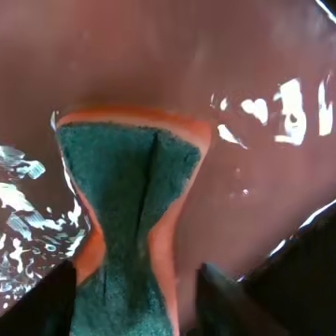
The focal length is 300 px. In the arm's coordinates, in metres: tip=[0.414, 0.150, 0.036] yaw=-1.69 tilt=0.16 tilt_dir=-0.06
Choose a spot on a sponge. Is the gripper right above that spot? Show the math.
Sponge: pixel (127, 187)
Where the gripper would land: (134, 264)
Error right in the picture ~ -0.002 m
Error up in the picture ~ 0.027 m
Picture right, in the arm's axes = (cos(yaw), sin(yaw)) = (cos(-1.69), sin(-1.69)) = (-0.119, -0.993)
Picture up, in the arm's axes = (-sin(yaw), cos(yaw)) = (0.993, -0.119)
Move = error right * picture right + error up * picture up = -0.002 * (-0.119, -0.993) + 0.027 * (0.993, -0.119) = (0.027, -0.001) m
New position = tip + move = (0.414, 0.150) + (0.027, -0.001) = (0.441, 0.149) m
Distance to move = sqrt(0.027**2 + (-0.001)**2) = 0.027 m
Lined up (within 0.02 m)? 0.027 >= 0.02, so no
